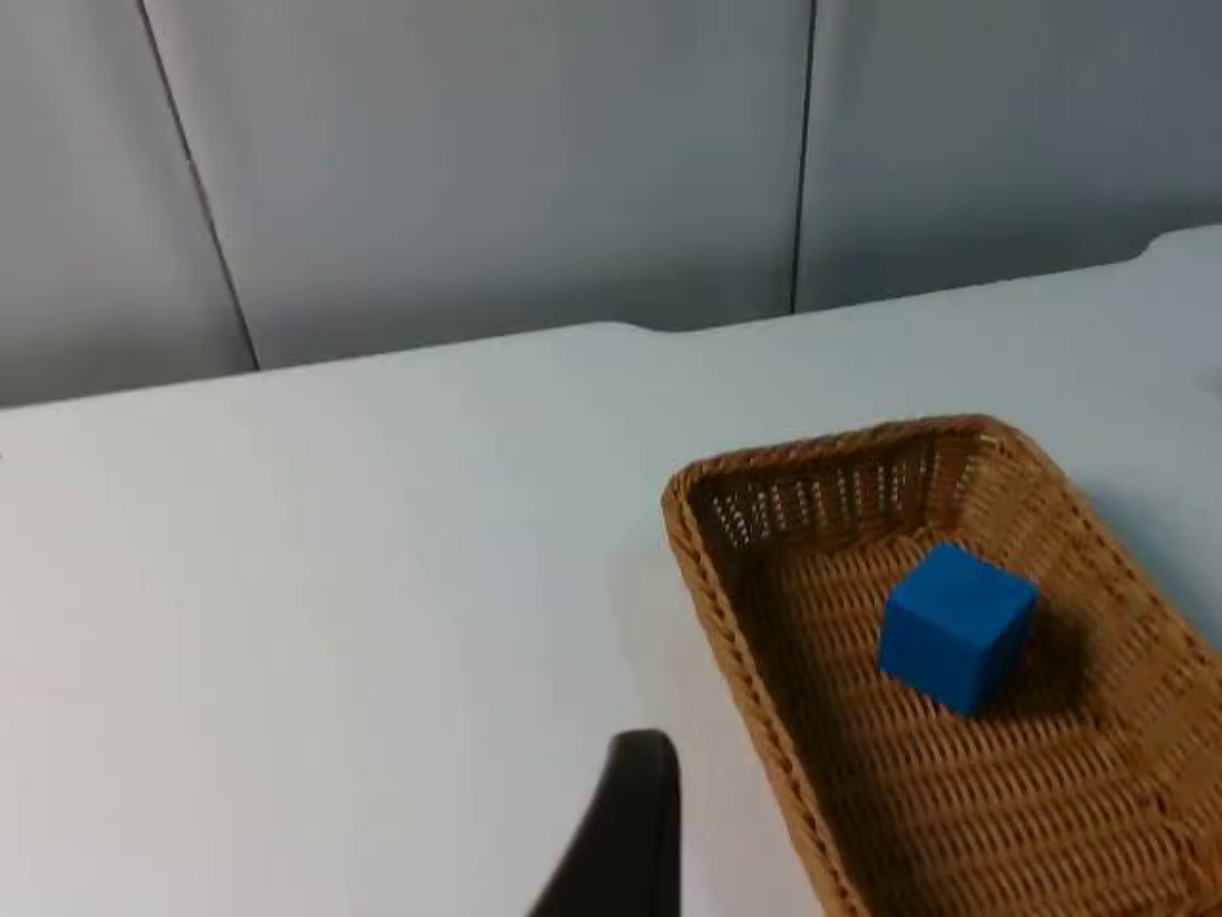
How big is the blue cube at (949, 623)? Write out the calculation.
True span ≈ 7.4 cm
Edge pixels: (889, 590), (1020, 663)
Apparent span = √((1020 - 889)² + (663 - 590)²) = 150 px
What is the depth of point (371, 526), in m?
0.685
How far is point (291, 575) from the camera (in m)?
0.657
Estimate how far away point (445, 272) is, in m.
0.851
